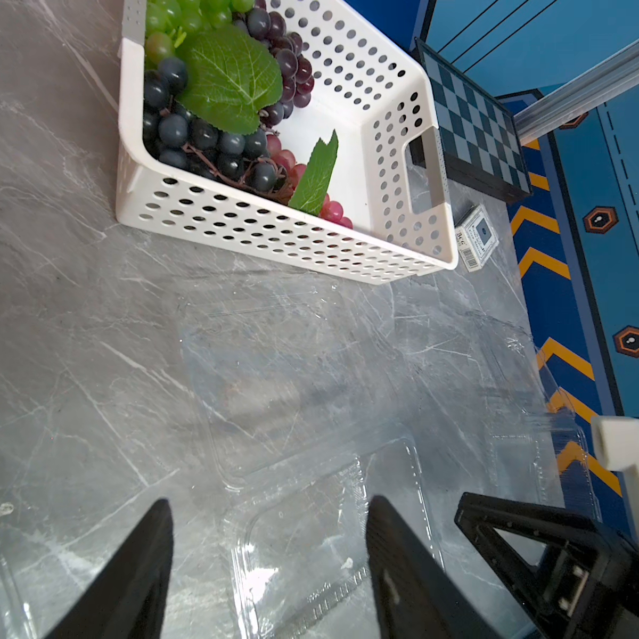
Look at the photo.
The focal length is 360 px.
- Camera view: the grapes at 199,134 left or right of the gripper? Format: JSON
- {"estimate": "left"}
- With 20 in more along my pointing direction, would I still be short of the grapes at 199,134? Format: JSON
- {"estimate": false}
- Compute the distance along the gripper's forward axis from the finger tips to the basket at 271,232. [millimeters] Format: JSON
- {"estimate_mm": 187}
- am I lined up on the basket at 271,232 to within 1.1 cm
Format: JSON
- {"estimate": false}
